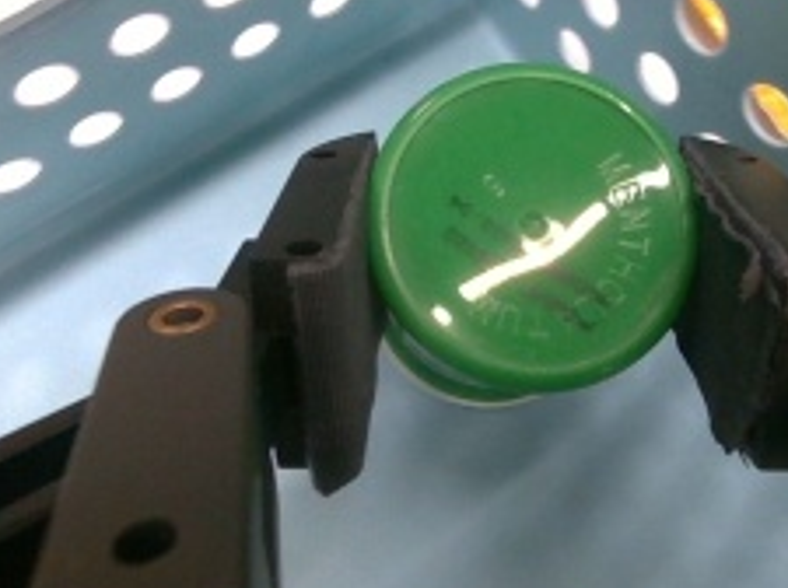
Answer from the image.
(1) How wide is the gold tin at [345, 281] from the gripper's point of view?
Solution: Gold tin not visible.
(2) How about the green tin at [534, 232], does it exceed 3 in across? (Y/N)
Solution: N.
